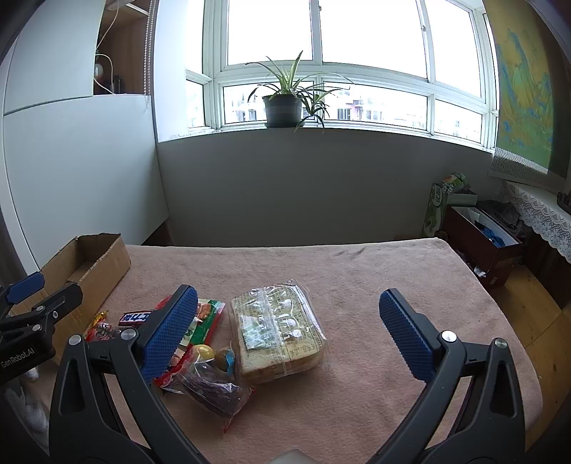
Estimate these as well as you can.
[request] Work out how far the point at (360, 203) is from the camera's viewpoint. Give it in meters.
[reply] Around 0.805 m.
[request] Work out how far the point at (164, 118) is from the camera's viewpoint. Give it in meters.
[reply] Around 0.723 m.
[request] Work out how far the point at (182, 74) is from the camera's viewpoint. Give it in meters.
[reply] Around 0.789 m.
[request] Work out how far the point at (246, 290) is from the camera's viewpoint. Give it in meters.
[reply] Around 0.291 m.
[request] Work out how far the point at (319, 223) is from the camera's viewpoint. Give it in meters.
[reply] Around 0.846 m.
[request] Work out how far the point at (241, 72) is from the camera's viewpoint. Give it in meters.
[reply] Around 1.182 m.
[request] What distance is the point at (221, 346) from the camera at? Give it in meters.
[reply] Around 0.208 m.
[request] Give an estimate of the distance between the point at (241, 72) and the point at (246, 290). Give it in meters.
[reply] Around 1.440 m.
